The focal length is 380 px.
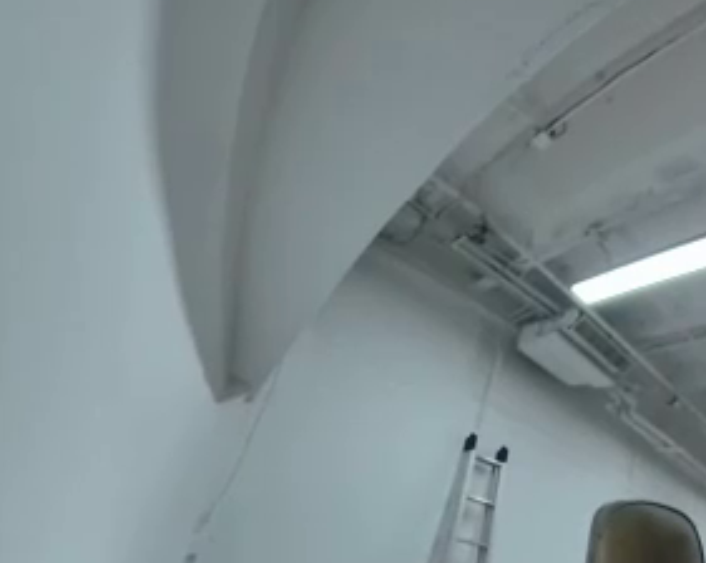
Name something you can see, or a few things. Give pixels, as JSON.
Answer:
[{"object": "chair", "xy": [646, 554]}]

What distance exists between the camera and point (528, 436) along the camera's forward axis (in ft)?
11.579

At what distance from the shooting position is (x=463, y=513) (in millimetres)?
2968

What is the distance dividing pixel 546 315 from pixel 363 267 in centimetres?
186.1

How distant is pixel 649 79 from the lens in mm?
1714

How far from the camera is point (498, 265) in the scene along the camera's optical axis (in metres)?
3.300

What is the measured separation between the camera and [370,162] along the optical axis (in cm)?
48.3

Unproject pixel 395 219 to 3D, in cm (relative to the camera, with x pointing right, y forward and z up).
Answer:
(36.0, 352.1, 55.0)

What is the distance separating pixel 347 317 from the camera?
350.1cm

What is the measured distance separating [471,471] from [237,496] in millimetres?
2079

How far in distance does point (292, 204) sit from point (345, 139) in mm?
178

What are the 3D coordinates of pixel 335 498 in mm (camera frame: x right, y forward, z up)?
(-244, 2864, -1731)

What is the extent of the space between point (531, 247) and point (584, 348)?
1169 millimetres

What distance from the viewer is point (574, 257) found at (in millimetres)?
3056

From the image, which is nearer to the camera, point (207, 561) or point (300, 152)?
point (300, 152)

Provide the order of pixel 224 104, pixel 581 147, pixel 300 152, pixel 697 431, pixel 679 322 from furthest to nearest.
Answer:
pixel 697 431 > pixel 679 322 > pixel 581 147 > pixel 300 152 > pixel 224 104

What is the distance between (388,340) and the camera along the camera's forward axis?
353.3cm

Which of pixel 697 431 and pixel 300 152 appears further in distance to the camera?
pixel 697 431
